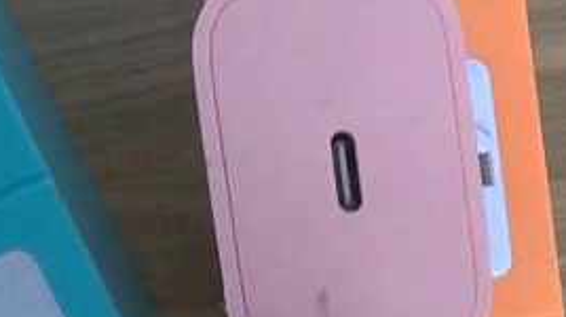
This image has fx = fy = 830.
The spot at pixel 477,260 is 72 millimeters above the table.
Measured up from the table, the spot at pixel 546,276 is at 31 millimeters.
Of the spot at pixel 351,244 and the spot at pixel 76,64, the spot at pixel 351,244 is higher.
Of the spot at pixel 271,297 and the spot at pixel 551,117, the spot at pixel 271,297 is higher.
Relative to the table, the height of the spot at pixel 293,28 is 72 millimeters.
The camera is 156 millimeters above the table.
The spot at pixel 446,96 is 72 millimeters above the table.
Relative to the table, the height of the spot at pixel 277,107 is 72 millimeters.
